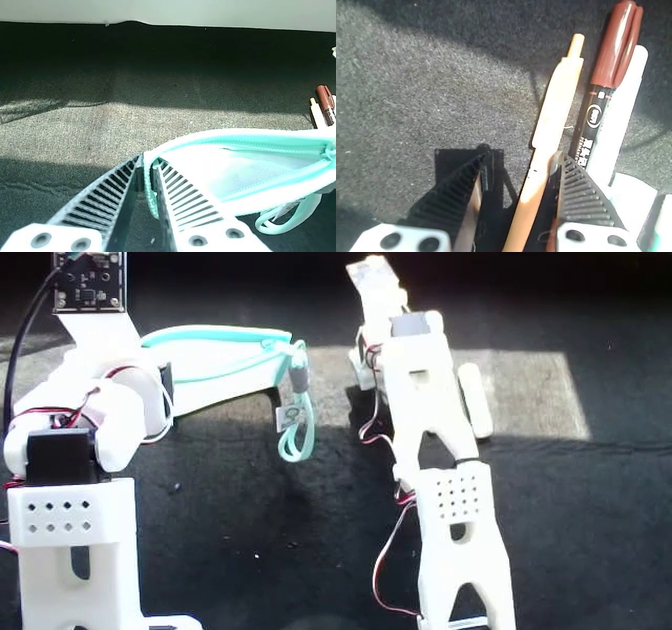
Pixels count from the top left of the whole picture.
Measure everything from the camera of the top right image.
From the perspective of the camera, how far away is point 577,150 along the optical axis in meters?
0.130

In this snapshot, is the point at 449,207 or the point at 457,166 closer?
the point at 449,207

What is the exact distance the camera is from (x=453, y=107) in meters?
0.128

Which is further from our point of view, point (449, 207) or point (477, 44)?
point (477, 44)

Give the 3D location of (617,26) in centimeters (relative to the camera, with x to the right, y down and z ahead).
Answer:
(5.3, -5.0, 11.8)

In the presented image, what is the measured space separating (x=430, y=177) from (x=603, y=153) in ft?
0.313

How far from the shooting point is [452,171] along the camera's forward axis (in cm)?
13.4

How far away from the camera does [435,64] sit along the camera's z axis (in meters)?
0.126

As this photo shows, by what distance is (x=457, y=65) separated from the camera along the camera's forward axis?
0.126 meters

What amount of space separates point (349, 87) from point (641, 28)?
0.158 metres

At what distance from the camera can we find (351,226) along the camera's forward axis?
0.440ft

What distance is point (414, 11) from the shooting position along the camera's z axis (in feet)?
0.400

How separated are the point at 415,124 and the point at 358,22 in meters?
0.059

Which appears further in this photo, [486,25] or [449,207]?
[486,25]

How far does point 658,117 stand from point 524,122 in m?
0.075

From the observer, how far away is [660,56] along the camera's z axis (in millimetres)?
128

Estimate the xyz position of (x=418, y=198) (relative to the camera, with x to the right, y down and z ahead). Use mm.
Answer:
(-51, 41, 135)

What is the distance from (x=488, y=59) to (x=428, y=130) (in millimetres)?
51

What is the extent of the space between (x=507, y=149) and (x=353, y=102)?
0.087m

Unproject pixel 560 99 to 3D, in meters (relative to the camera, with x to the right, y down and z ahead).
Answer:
(0.027, -0.014, 0.124)

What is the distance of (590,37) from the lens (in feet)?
0.416
